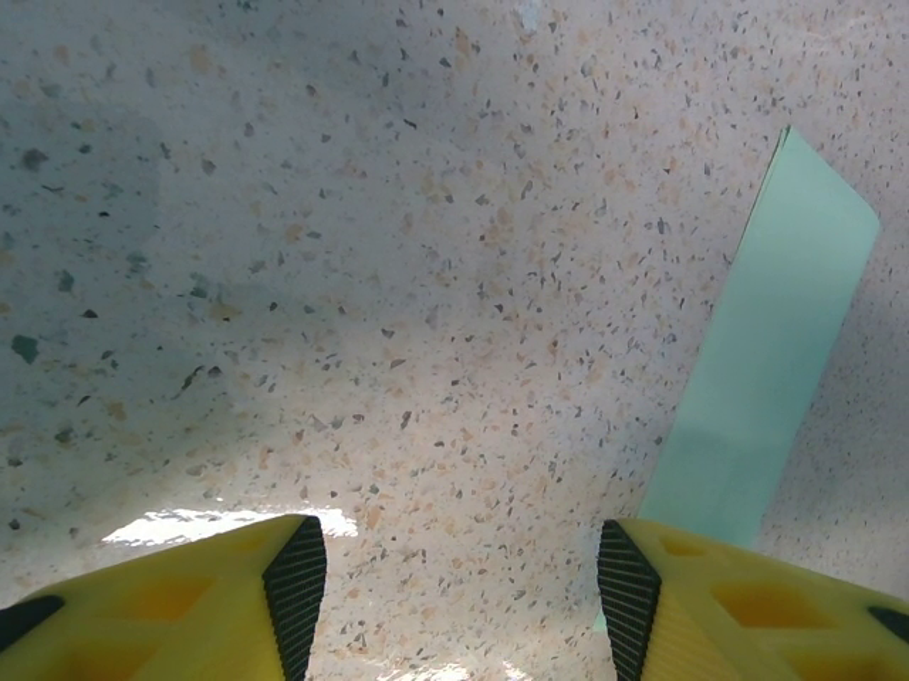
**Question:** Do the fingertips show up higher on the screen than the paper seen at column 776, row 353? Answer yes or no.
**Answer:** No

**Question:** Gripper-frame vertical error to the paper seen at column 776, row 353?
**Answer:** 3.5 cm down

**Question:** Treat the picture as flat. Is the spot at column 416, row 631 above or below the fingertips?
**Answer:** Below

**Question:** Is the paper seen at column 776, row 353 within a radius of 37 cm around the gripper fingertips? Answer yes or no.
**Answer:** Yes

